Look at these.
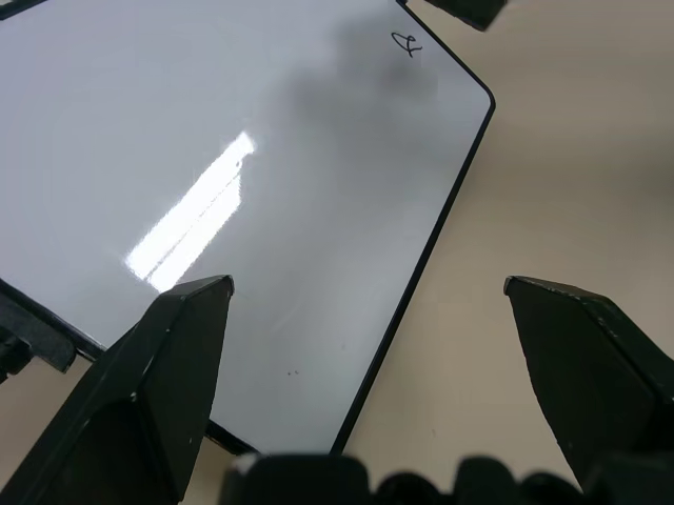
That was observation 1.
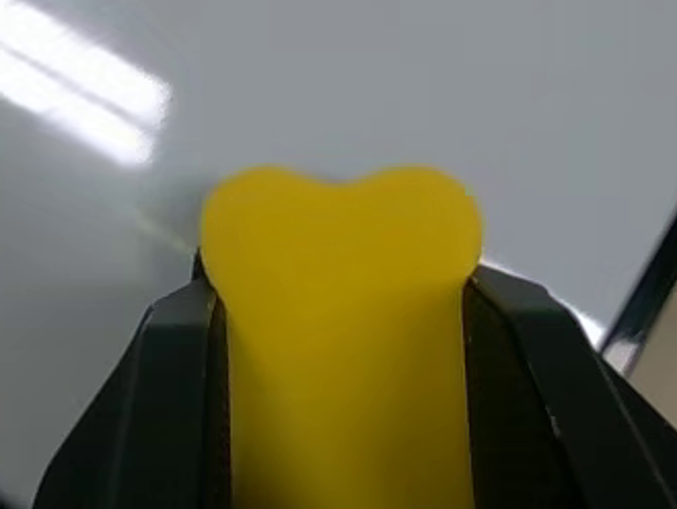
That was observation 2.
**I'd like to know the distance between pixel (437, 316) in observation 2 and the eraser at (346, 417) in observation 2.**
I get 16mm.

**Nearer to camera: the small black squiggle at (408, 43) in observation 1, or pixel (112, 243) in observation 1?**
Pixel (112, 243) in observation 1 is in front.

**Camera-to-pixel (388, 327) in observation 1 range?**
Estimated at 183mm.

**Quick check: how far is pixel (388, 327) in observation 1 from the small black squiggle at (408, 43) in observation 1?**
173mm or so.

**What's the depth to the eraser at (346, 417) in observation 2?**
Its depth is about 90mm.

